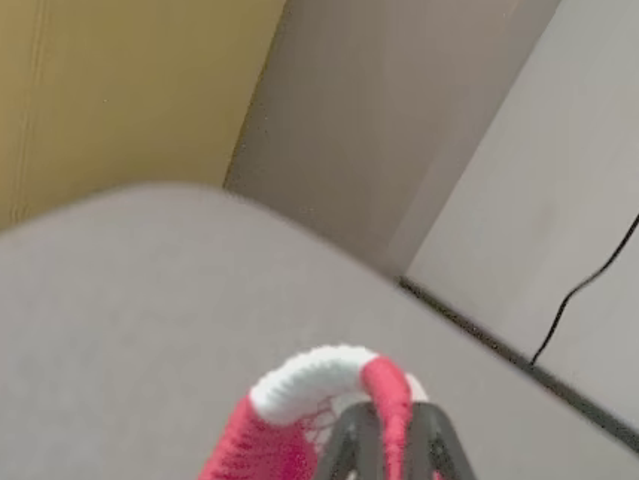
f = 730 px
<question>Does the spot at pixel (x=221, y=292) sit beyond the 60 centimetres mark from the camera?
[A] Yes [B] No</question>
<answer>B</answer>
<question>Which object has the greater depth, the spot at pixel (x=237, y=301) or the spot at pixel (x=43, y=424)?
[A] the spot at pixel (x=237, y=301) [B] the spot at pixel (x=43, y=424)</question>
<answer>A</answer>
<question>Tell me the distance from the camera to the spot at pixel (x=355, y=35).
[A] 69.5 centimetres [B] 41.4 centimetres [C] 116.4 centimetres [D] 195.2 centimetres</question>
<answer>A</answer>
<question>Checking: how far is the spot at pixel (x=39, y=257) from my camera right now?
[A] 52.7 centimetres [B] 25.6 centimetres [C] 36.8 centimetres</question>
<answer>C</answer>
